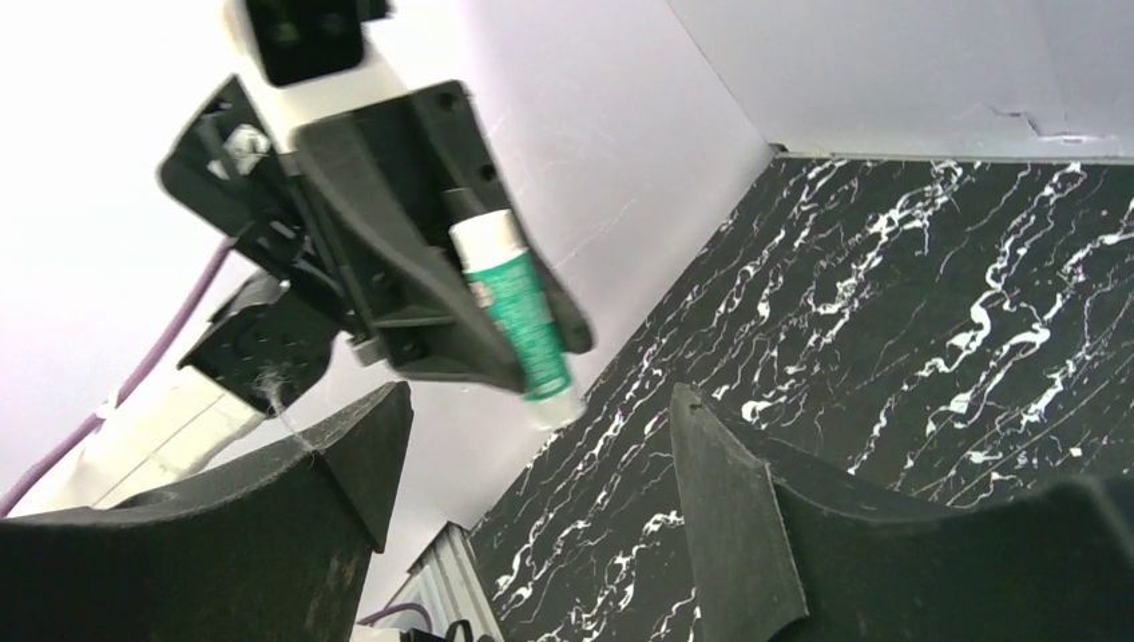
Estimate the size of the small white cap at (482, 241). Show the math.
Actual size ≈ 2.0 cm
Opposite edges: (458, 251), (516, 228)
Apparent size = √((516 − 458)² + (251 − 228)²) = 62 px
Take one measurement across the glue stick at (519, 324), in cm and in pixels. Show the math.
Actual size ≈ 7.5 cm
Opposite edges: (479, 216), (557, 427)
Apparent size = √((557 − 479)² + (427 − 216)²) = 225 px
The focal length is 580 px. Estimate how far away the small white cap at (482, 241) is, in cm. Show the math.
Depth = focal length × actual size / apparent size = 580 × 2.0 / 62 = 18.7 cm
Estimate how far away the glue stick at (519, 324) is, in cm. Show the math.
Depth = focal length × actual size / apparent size = 580 × 7.5 / 225 = 19.3 cm
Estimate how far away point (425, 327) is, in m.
0.22
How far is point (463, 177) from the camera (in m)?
0.22
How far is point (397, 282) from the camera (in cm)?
22.6
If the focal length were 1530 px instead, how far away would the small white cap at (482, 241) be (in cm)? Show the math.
Depth = focal length × actual size / apparent size = 1530 × 2.0 / 62 = 49.4 cm
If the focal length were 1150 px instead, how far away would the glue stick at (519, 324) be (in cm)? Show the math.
Depth = focal length × actual size / apparent size = 1150 × 7.5 / 225 = 38.3 cm
